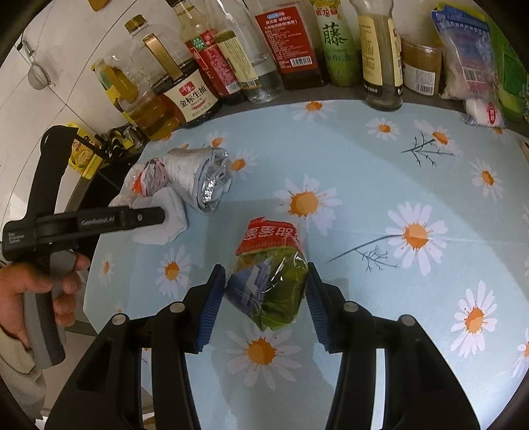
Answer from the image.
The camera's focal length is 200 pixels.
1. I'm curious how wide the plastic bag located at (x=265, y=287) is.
4 cm
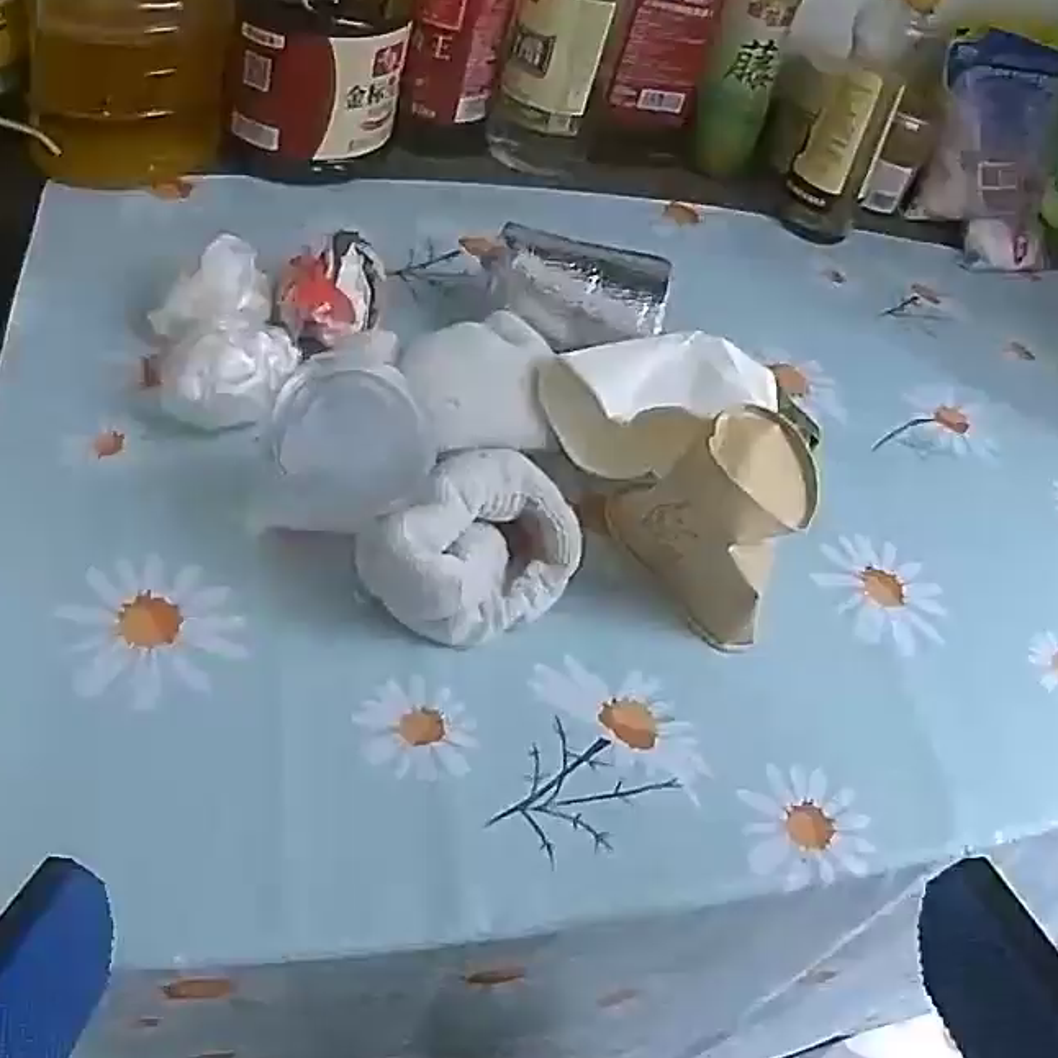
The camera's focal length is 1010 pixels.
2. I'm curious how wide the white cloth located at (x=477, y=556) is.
7 cm
